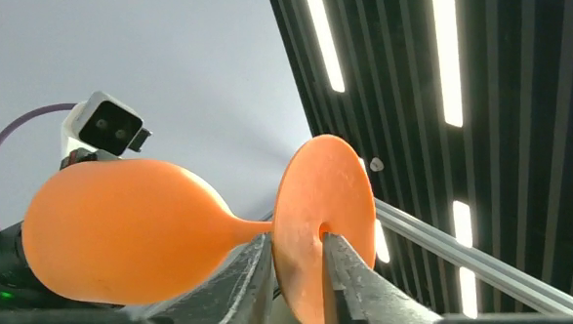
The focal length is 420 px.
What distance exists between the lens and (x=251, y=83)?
79.2cm

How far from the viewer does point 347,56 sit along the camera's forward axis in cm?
257.4

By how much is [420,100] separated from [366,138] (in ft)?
2.110

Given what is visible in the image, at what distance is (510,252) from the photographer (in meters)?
2.301

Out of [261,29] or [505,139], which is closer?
[261,29]

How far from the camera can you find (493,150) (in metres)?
2.048

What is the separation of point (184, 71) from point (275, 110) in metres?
0.201

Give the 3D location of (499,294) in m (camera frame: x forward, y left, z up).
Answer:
(2.609, -1.389, -0.862)

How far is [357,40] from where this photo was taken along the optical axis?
2429 mm

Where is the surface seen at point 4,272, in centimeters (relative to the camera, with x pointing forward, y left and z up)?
(35.1, 23.3, -9.2)

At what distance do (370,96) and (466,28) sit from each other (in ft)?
2.723

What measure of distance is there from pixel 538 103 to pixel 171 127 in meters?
1.655

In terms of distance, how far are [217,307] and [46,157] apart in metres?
0.672

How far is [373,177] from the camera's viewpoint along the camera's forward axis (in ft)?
9.947

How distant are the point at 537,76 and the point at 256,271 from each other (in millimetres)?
1962

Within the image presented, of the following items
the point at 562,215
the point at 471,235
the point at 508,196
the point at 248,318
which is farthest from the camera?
the point at 471,235

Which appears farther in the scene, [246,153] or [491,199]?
[491,199]

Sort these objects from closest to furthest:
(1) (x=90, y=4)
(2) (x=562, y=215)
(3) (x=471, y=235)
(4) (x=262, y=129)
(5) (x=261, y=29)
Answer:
(1) (x=90, y=4)
(5) (x=261, y=29)
(4) (x=262, y=129)
(2) (x=562, y=215)
(3) (x=471, y=235)

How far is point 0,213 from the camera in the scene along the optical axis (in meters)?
0.643

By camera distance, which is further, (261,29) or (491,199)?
(491,199)

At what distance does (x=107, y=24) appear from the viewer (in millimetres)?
635

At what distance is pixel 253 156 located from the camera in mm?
851

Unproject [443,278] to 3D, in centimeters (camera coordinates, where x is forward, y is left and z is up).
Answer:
(304.5, -118.3, -87.8)
